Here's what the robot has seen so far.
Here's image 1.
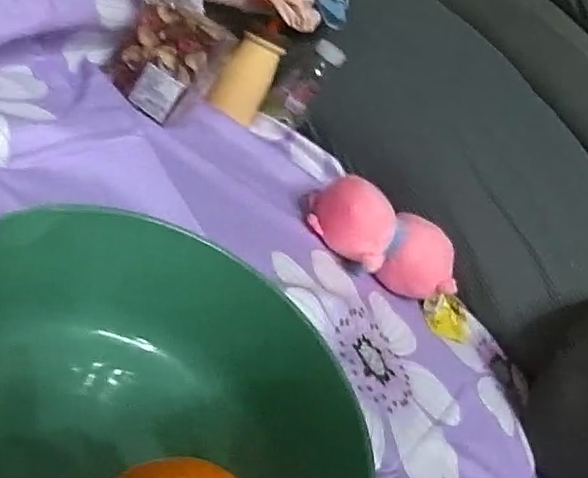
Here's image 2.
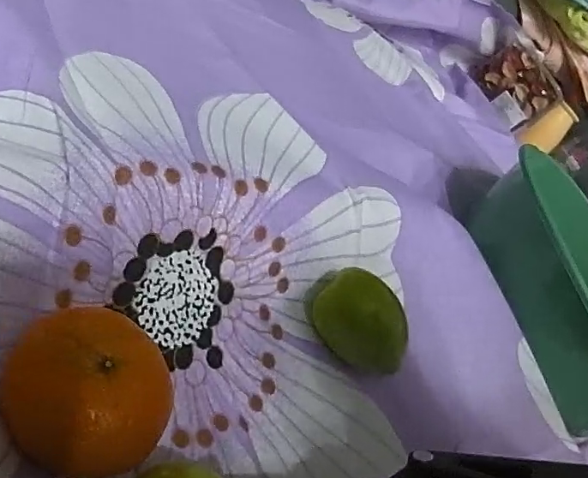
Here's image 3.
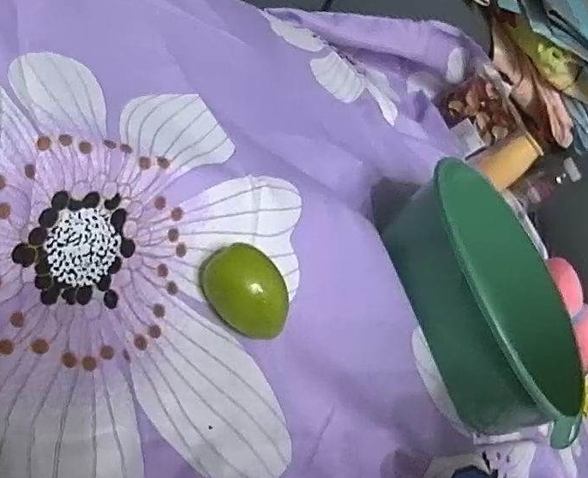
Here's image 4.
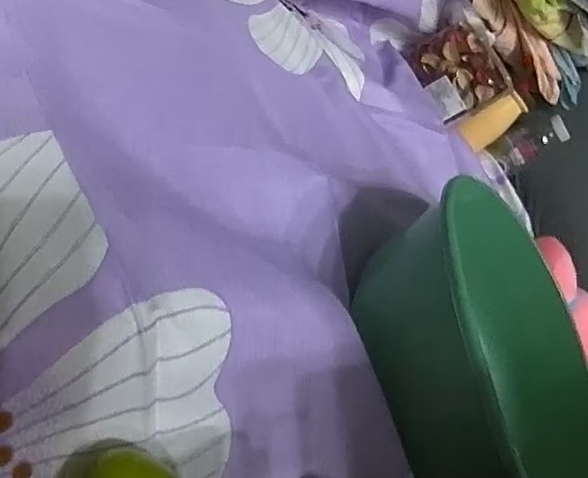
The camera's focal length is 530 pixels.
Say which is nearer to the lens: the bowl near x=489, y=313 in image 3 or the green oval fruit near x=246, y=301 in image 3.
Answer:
the green oval fruit
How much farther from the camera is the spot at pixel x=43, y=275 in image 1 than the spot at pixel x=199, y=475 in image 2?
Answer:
11.9 centimetres
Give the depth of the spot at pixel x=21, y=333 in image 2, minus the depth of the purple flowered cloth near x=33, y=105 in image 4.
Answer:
-5.7 centimetres
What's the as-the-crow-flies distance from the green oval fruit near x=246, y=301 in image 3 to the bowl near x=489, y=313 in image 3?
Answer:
13.5 centimetres
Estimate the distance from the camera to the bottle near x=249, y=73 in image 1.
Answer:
65.4 centimetres
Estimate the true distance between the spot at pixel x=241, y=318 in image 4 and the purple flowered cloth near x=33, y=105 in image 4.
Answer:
10.6 centimetres
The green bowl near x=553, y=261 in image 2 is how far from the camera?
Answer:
25.9 centimetres
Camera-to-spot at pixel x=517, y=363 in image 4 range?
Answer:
34.5 centimetres
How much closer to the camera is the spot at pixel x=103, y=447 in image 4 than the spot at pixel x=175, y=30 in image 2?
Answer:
14.9 centimetres
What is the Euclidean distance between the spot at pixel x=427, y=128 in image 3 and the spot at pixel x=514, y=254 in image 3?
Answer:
22.9 centimetres
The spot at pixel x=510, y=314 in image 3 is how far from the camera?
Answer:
44.4 centimetres
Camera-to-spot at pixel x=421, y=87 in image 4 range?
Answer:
54.5 centimetres
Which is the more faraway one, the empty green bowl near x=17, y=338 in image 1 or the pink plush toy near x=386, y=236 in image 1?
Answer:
the pink plush toy
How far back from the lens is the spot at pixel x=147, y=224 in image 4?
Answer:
17.0 centimetres
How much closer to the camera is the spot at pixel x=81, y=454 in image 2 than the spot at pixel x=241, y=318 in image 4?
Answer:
6.6 centimetres
